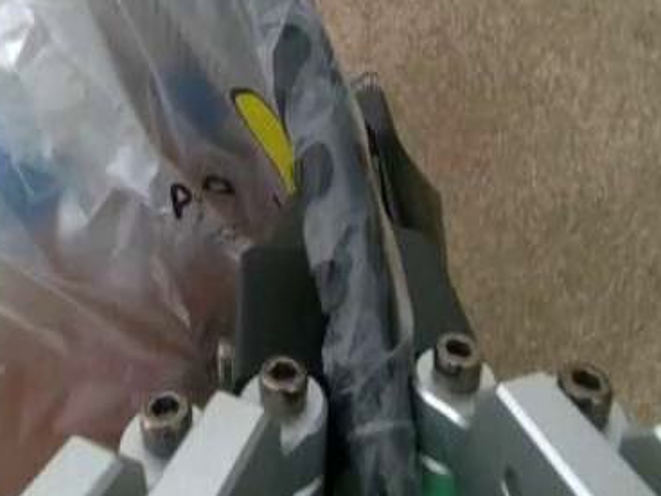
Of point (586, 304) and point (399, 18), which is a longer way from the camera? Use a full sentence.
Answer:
Looking at point (586, 304) and point (399, 18), the one further back is point (399, 18).
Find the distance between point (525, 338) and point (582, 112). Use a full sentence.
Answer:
From point (525, 338) to point (582, 112) it is 10.3 centimetres.
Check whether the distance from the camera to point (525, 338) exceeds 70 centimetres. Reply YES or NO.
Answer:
NO.
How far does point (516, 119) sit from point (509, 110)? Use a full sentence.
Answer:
Taking depth into account, point (509, 110) and point (516, 119) are 0.6 centimetres apart.
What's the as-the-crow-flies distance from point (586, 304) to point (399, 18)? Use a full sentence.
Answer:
The vector from point (586, 304) to point (399, 18) has a length of 18.8 centimetres.
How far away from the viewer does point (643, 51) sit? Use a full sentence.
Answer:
Measured from the camera, point (643, 51) is 34.1 centimetres away.
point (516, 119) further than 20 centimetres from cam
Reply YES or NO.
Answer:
YES.
